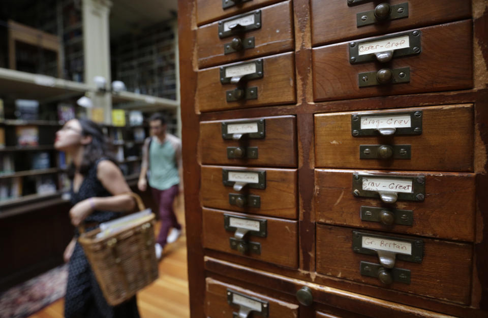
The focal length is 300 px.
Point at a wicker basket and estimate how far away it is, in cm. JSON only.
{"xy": [123, 258], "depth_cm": 113.1}
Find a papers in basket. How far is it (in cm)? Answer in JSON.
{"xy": [121, 223], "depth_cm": 116.3}
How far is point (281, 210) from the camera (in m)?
0.670
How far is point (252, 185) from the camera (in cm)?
69.7
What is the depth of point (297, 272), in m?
0.673
